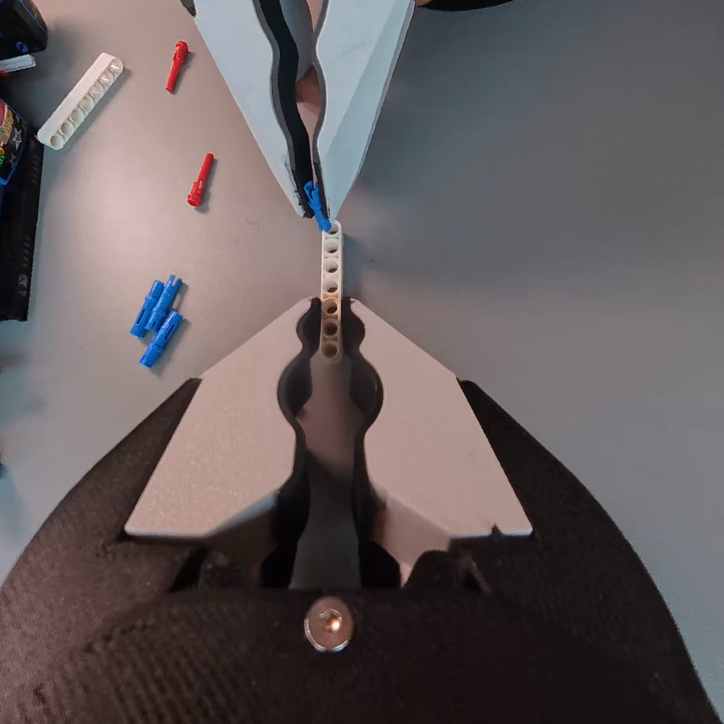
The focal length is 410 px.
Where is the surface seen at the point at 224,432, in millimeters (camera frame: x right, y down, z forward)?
(-28, 14, 81)

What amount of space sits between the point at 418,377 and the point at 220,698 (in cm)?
6.8

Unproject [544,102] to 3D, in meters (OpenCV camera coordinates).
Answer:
(0.073, -0.107, 0.170)

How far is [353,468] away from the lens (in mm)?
143

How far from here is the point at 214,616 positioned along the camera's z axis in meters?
0.051

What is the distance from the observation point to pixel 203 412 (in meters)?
0.085

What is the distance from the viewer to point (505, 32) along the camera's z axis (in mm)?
179

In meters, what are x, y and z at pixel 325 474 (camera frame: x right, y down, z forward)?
(-0.014, 0.038, 0.143)

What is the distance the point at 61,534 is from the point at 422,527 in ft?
0.184

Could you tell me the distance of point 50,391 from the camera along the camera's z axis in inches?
6.11

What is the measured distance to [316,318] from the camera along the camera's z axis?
128 mm

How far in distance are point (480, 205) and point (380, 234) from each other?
0.040 m

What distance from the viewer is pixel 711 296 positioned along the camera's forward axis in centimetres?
14.9

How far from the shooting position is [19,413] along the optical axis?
154mm

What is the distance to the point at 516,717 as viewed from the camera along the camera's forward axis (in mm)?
46
